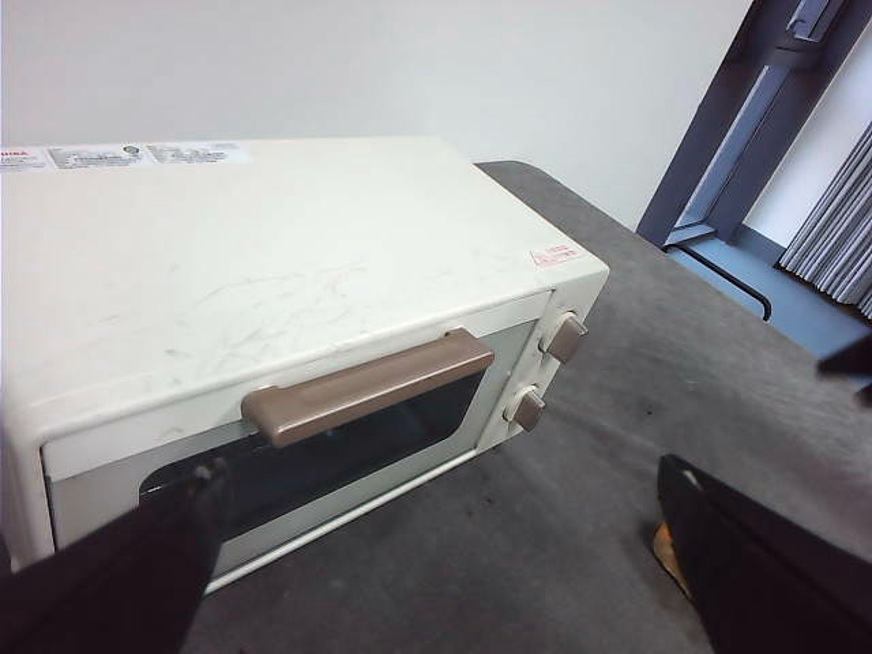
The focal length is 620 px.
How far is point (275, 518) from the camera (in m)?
0.371
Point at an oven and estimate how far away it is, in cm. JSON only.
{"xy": [273, 288], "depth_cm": 31.2}
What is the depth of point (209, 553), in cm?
10.9
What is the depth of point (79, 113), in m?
0.612
